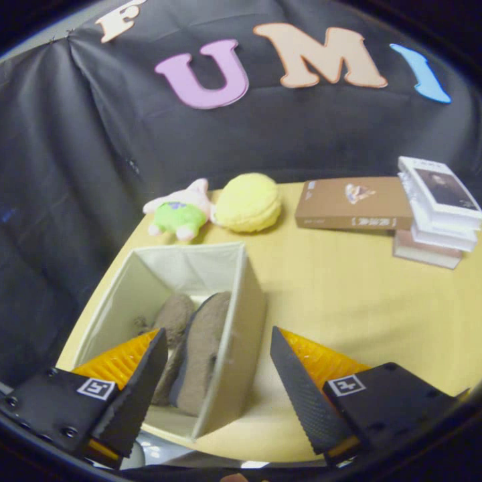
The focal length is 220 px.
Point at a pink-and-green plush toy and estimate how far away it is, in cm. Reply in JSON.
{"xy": [183, 209], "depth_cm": 53.1}
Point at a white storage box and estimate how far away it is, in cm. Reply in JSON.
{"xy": [199, 270], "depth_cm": 33.7}
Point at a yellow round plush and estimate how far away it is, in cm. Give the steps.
Location: (249, 199)
Opposite edges: (217, 202), (280, 202)
Span in the image = 280 − 217 = 63 px
Actual span ≈ 14.7 cm
Depth = focal length × actual span / span in the image = 220 × 14.7 / 63 = 51.3 cm
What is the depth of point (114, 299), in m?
0.289
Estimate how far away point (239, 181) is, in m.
0.534
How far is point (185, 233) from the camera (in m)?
0.521
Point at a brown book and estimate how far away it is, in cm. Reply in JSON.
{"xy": [347, 203], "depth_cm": 43.0}
